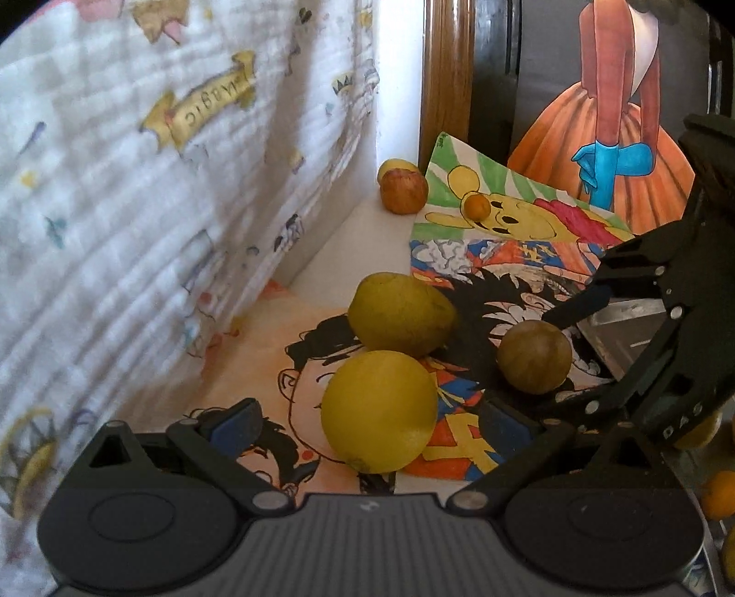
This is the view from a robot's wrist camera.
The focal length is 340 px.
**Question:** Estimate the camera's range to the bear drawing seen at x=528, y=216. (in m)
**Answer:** 0.453 m

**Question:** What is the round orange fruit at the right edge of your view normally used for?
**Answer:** It is normally used as food.

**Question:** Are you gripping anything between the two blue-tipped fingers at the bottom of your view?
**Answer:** No, those fingers are open, with a round yellow item in view between them.

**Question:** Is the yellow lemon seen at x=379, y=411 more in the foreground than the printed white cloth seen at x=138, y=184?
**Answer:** No

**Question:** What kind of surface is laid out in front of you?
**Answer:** It is a surface covered with colorful cartoon pictures.

